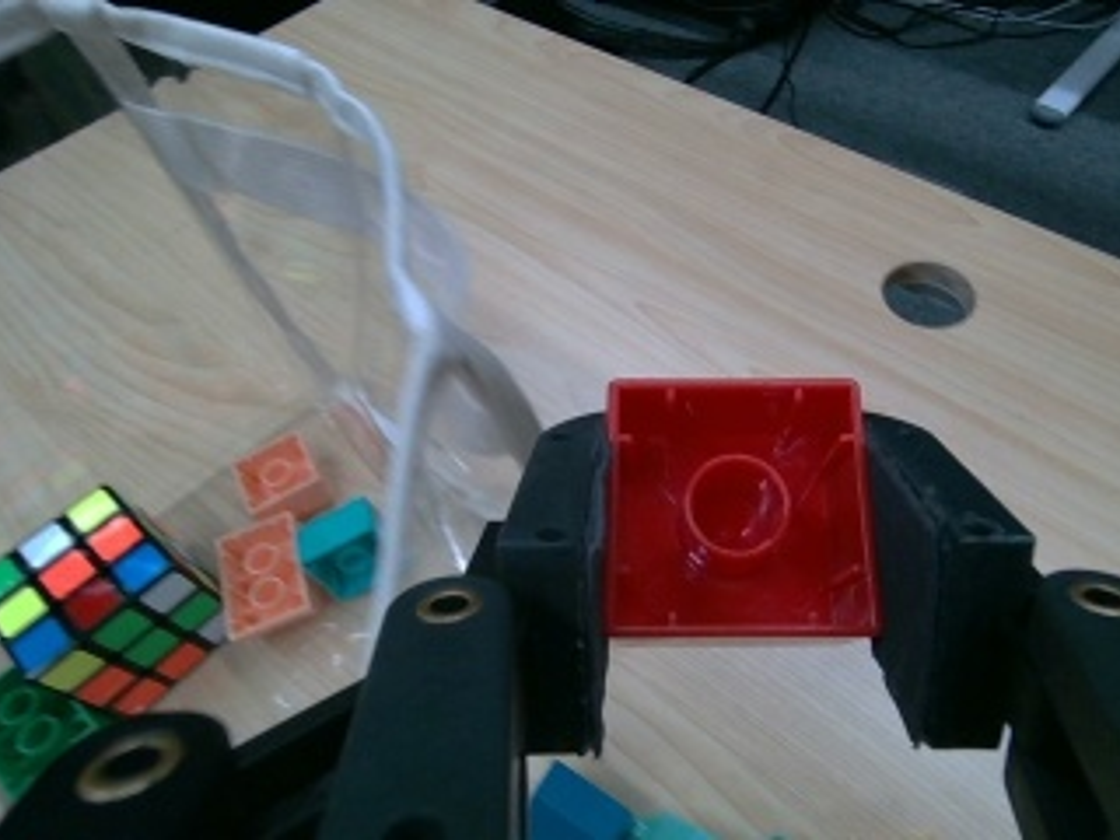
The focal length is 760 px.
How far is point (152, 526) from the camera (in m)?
0.290
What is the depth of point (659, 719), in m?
0.290
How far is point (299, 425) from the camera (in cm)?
37.5
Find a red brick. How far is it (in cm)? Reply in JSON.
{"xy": [740, 509], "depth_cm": 9.7}
